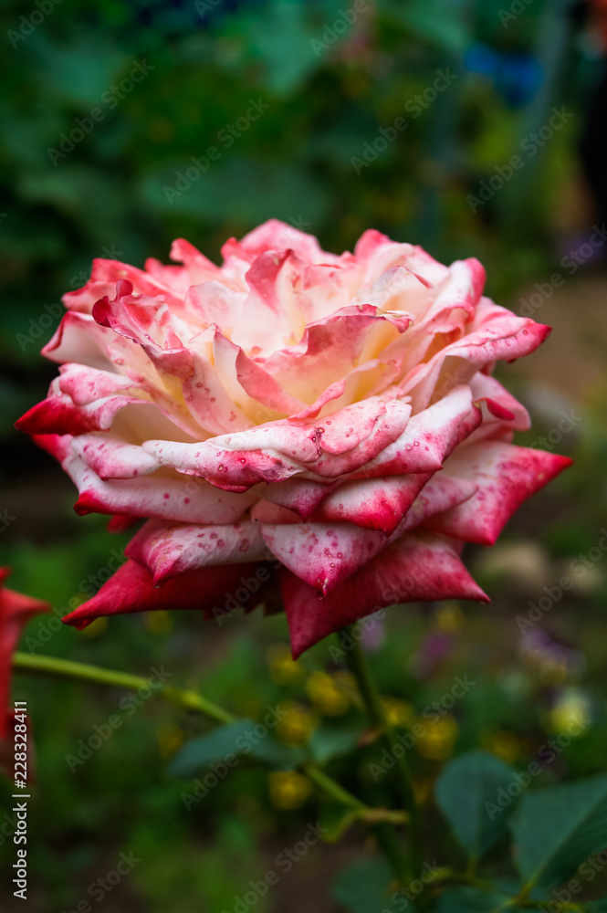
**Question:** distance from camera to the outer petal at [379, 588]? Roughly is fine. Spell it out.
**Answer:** Twenty-three centimetres.

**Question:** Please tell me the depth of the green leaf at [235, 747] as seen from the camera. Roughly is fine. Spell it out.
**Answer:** Twenty-seven centimetres.

